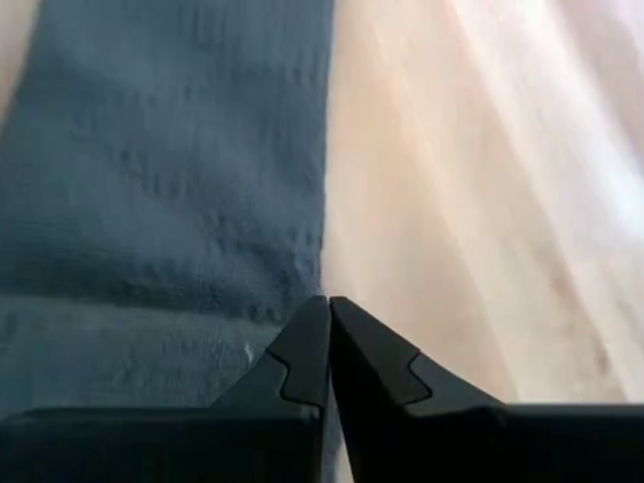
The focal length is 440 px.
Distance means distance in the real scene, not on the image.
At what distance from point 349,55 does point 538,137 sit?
3.62 inches

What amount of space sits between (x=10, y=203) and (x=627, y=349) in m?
0.241

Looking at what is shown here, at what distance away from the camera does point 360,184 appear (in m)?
0.175

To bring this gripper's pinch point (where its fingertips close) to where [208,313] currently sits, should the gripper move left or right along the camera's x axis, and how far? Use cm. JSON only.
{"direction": "left", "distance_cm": 4.1}

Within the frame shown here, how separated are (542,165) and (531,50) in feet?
0.193

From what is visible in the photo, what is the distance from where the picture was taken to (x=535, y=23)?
0.216 meters

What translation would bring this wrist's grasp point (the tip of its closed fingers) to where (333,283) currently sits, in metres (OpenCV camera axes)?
(0.001, -0.003, 0.053)

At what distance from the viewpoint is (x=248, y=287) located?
150mm

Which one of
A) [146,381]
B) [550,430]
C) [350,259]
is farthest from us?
[350,259]

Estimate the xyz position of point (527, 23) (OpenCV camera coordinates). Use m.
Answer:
(0.099, -0.105, 0.215)

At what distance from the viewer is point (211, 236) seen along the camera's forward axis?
0.494 feet

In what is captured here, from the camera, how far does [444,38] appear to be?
0.202m

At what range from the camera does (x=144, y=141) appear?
154mm

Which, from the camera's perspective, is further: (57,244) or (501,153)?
(501,153)

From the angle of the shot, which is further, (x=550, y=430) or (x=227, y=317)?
(x=227, y=317)

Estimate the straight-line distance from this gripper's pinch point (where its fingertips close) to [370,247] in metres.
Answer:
0.065

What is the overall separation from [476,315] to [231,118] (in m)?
0.122

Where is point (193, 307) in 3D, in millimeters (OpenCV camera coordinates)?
(-43, 22, 144)

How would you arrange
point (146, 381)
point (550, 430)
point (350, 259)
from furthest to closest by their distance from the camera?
1. point (350, 259)
2. point (146, 381)
3. point (550, 430)

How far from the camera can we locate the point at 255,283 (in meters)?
0.151

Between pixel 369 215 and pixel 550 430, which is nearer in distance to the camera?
pixel 550 430

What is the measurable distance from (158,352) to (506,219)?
146 millimetres

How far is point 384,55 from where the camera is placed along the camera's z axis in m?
0.193

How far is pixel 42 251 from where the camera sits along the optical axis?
136 millimetres

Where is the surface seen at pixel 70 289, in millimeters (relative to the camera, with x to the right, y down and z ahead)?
(-83, 16, 137)

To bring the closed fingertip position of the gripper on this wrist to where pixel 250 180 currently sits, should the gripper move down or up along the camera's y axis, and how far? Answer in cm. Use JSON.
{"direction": "up", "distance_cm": 4.2}

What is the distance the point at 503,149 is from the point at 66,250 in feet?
0.584
